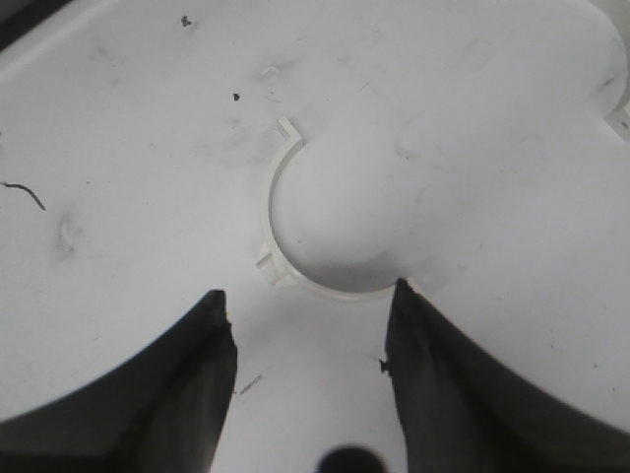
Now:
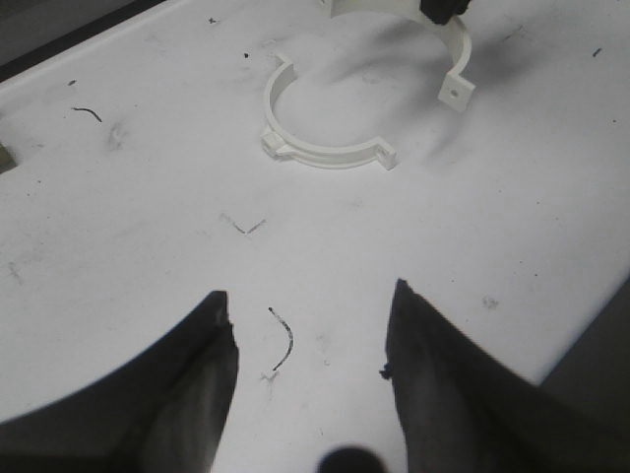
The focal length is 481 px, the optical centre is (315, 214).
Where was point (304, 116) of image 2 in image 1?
[314, 214]
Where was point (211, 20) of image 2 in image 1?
[184, 20]
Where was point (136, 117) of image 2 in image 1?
[90, 204]
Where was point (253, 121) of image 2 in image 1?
[247, 218]
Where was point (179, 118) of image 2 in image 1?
[148, 209]
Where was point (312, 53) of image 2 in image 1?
[329, 97]
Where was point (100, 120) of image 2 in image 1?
[43, 207]
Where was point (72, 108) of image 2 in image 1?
[2, 184]
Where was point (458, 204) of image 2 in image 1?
hidden
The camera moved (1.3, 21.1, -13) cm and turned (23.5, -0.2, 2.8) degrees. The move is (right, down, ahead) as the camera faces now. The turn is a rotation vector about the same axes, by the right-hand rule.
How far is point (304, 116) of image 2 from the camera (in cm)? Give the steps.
Match in image 1: (314, 214)
Lens distortion: small
With the camera's turn undone = (314, 214) rotated by (-23.5, 0.2, -2.8) degrees = (321, 423)
Shift in y = 423 - 116 = 307 px
Pixels from centre = 423 - 214 = 209 px
Depth = (focal length * move down - pixels from centre * move ahead) / shift = (481 * 21.1 - 209 * (-13)) / 307 = (10149.1 - (-2717)) / 307 = 12866.1 / 307 = 41.9 cm
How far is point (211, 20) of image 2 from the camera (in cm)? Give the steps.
Match in image 1: (184, 20)
Lens distortion: small
With the camera's turn undone = (184, 20) rotated by (-23.5, 0.2, -2.8) degrees = (191, 233)
Shift in y = 233 - 20 = 213 px
Pixels from centre = 233 - 214 = 19 px
Depth = (focal length * move down - pixels from centre * move ahead) / shift = (481 * 21.1 - 19 * (-13)) / 213 = (10149.1 - (-247)) / 213 = 10396.1 / 213 = 48.8 cm
